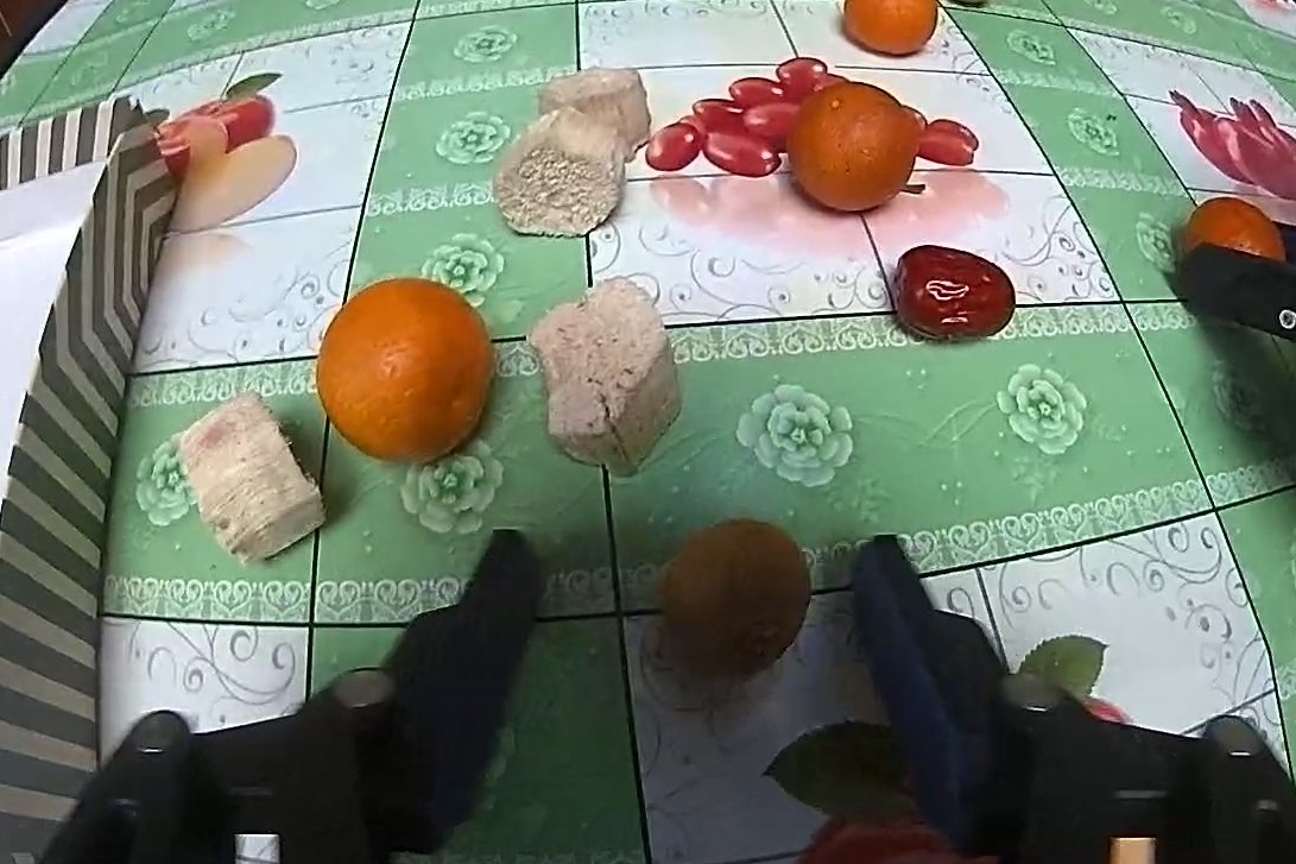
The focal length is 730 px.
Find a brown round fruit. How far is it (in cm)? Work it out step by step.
Position in the image: (738, 585)
Endpoints: (662, 598), (808, 598)
Size in pixels = 808 - 662 = 146 px
Physical size: about 2.3 cm
Distance from the camera = focal length * physical size / size in pixels = 730 * 2.3 / 146 = 11.5 cm
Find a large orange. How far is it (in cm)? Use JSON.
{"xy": [402, 370], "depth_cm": 11.6}
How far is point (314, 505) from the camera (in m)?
0.115
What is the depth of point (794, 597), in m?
0.111
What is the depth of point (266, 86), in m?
0.202
